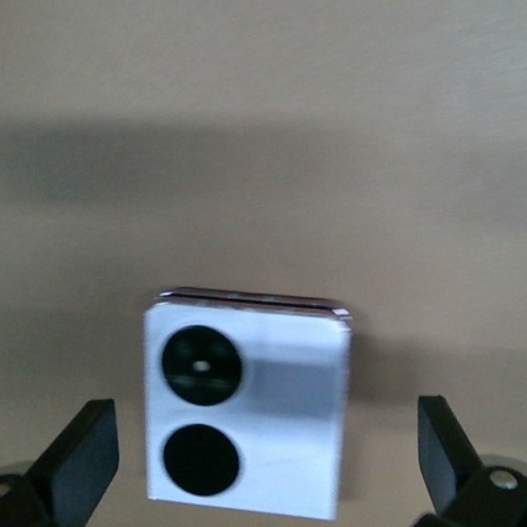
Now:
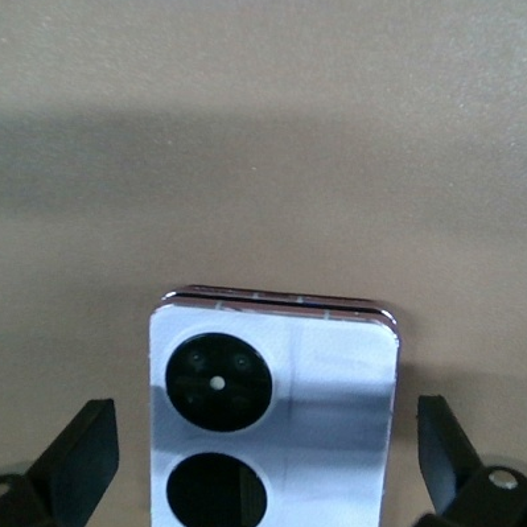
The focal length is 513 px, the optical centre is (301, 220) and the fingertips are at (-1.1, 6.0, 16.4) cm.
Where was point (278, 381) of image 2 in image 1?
[248, 364]
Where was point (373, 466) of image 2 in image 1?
[326, 434]
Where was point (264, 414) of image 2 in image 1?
[238, 391]
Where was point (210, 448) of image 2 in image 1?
[195, 420]
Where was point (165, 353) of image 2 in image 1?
[158, 342]
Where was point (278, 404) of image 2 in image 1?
[249, 382]
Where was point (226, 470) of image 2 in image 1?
[208, 439]
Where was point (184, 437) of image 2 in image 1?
[173, 411]
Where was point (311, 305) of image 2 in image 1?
[278, 303]
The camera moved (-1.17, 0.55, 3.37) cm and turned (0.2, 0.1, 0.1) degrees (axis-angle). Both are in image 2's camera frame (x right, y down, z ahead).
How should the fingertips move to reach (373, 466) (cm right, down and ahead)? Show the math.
In image 1: (326, 434)
Lens distortion: small
With the camera's turn undone = (326, 434) rotated by (-0.2, -0.1, -0.1) degrees = (326, 436)
Shift in x = 326 - 373 = -47 px
Pixels from centre = 326 - 301 = 25 px
Depth = (focal length * move right - pixels from centre * move ahead) / shift = (513 * (-1.17) - 25 * 3.37) / (-47) = (-600.21 - 84.25) / (-47) = -684.46 / (-47) = 14.6 cm
Right of the camera = (x - centre x) * depth / focal length = (373 - 301) * 14.6 / 513 = 2.0 cm
Down from the camera = (y - centre y) * depth / focal length = (466 - 220) * 14.6 / 513 = 7.0 cm
From the fingertips = (right, down, depth) - fingertips = (2.0, 7.0, 14.6) - (-1.1, 6.0, 16.4) = (3.1, 1.0, -1.8) cm
Between the fingers? maybe
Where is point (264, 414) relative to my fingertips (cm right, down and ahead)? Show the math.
In image 1: (238, 391)
Lens distortion: small
With the camera's turn undone = (238, 391) rotated by (-0.2, -0.1, -0.1) degrees = (237, 393)
Shift in x = 237 - 264 = -27 px
Pixels from centre = 237 - 301 = -64 px
Depth = (focal length * move right - pixels from centre * move ahead) / shift = (513 * (-1.17) - (-64) * 3.37) / (-27) = (-600.21 - (-215.68)) / (-27) = -384.53 / (-27) = 14.2 cm
Right of the camera = (x - centre x) * depth / focal length = (264 - 301) * 14.2 / 513 = -1.0 cm
Down from the camera = (y - centre y) * depth / focal length = (414 - 220) * 14.2 / 513 = 5.4 cm
From the fingertips = (right, down, depth) - fingertips = (-1.0, 5.4, 14.2) - (-1.1, 6.0, 16.4) = (0.1, -0.6, -2.2) cm
Between the fingers? yes
